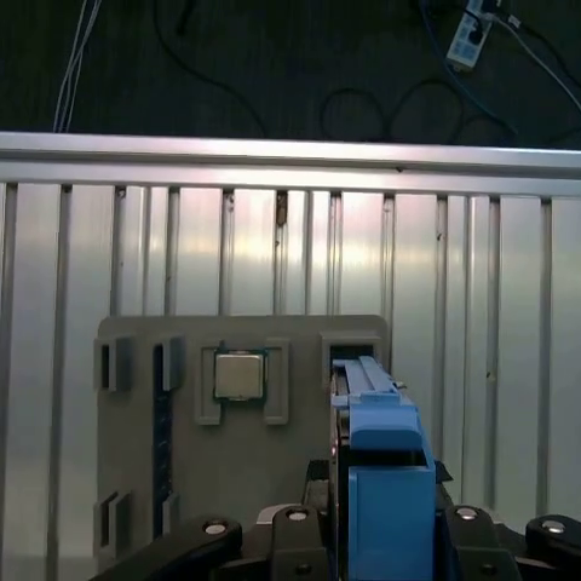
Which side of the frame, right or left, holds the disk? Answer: Right
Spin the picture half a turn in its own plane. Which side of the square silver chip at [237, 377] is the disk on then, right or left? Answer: Left
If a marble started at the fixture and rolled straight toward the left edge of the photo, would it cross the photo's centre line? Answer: No
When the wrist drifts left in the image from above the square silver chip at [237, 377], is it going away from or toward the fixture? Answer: Toward
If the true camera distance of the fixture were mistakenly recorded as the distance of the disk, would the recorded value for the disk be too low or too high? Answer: Too high
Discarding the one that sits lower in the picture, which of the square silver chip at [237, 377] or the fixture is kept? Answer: The square silver chip
